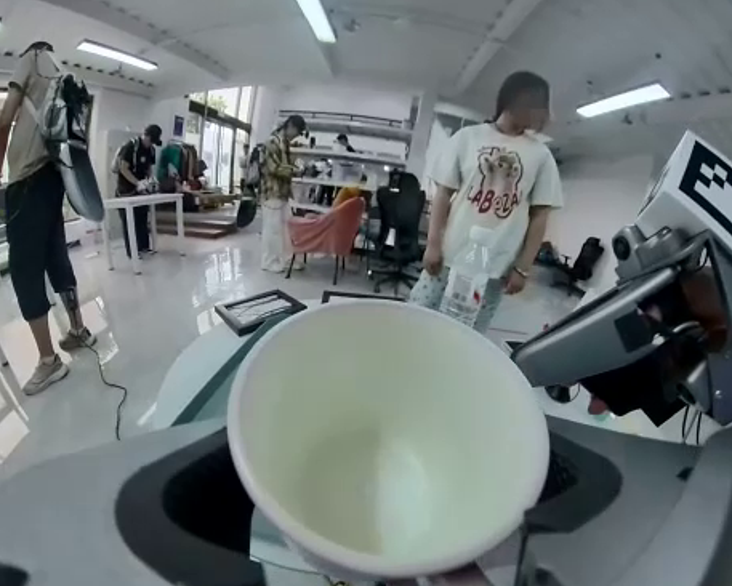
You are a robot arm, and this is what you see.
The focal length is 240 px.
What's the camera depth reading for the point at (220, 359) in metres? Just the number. 0.33
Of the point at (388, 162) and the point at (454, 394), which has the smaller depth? point at (454, 394)
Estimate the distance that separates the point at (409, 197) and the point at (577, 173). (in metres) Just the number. 4.29
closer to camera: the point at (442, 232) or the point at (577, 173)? point at (442, 232)
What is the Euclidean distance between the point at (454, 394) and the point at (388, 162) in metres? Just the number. 3.54
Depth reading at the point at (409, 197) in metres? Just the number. 2.00
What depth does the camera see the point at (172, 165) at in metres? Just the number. 3.70
